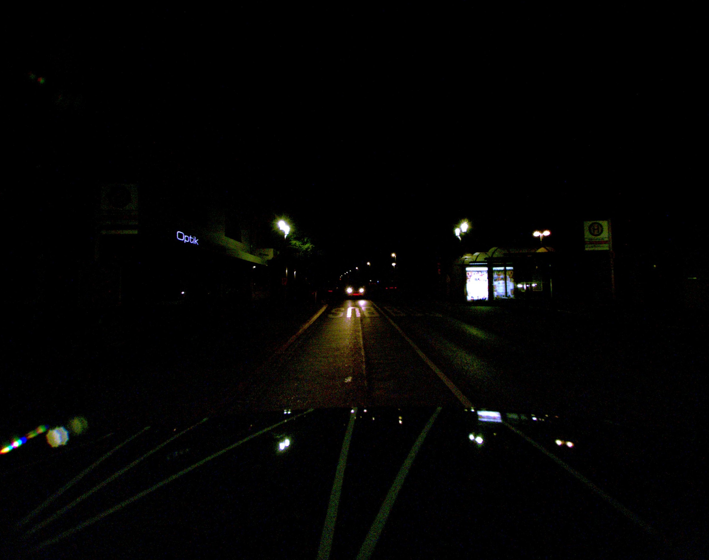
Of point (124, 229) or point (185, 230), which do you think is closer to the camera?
point (124, 229)

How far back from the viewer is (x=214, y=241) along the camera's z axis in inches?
537

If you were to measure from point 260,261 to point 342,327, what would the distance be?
35.1 ft

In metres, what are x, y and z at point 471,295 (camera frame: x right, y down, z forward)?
(6.44, 0.72, 13.80)

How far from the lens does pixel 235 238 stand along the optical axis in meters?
16.9

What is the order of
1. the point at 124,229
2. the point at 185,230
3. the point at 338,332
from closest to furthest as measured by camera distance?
the point at 124,229, the point at 338,332, the point at 185,230

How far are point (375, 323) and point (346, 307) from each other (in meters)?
6.52

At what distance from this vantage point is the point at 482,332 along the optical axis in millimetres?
8095

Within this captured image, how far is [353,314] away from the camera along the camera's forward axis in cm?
1227

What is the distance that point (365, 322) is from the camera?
32.2 ft

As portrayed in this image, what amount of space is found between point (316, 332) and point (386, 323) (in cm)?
269

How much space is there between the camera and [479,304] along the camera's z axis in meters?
13.7

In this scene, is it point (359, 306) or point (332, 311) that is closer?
point (332, 311)

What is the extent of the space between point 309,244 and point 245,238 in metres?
4.64

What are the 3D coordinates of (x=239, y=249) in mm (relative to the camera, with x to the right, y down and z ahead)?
(-7792, -2236, 16675)

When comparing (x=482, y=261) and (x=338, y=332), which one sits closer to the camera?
(x=338, y=332)

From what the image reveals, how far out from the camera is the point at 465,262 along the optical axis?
13.7 m

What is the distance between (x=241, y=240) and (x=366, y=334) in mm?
13228

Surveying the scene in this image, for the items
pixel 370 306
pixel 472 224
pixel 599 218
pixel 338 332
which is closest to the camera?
pixel 338 332

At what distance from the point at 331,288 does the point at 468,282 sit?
1935 centimetres

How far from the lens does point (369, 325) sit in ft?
30.1

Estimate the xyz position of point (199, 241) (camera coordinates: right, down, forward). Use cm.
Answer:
(-660, -176, 1048)

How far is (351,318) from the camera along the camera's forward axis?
1089cm
